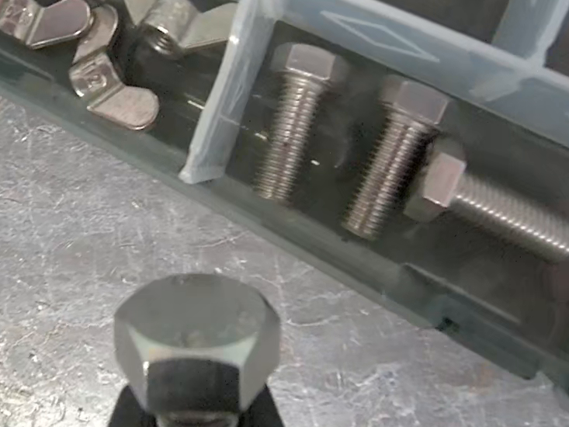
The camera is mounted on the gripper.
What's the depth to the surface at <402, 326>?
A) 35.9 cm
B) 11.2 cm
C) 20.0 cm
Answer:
C) 20.0 cm
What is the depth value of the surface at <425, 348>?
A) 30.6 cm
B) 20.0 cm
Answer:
B) 20.0 cm
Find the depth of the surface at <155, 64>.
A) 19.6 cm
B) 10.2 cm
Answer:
A) 19.6 cm
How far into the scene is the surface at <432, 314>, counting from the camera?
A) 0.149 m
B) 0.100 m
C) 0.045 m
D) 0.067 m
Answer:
A) 0.149 m
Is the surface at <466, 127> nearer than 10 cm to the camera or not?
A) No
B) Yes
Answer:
A) No
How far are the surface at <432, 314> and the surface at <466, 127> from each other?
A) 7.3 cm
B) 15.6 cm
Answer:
A) 7.3 cm
